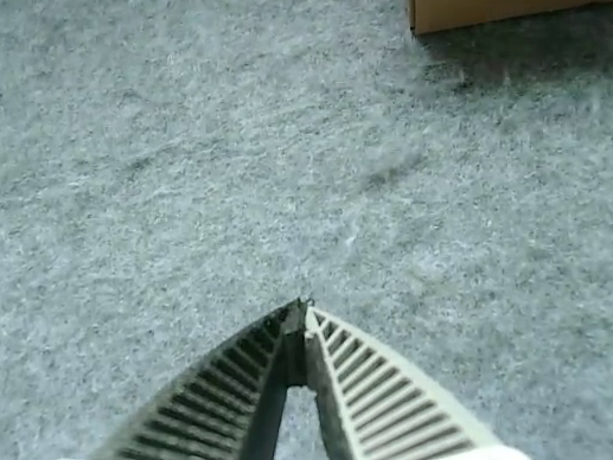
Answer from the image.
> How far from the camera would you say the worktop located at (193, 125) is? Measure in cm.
Somewhere near 21.1 centimetres.
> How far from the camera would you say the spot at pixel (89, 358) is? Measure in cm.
Somewhere near 18.5 centimetres.
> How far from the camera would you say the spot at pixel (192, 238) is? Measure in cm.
Somewhere near 19.3 centimetres.
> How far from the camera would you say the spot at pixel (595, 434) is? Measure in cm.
Somewhere near 14.4 centimetres.
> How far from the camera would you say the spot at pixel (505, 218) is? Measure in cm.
Somewhere near 17.1 centimetres.
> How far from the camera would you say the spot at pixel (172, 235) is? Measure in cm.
Somewhere near 19.5 centimetres.
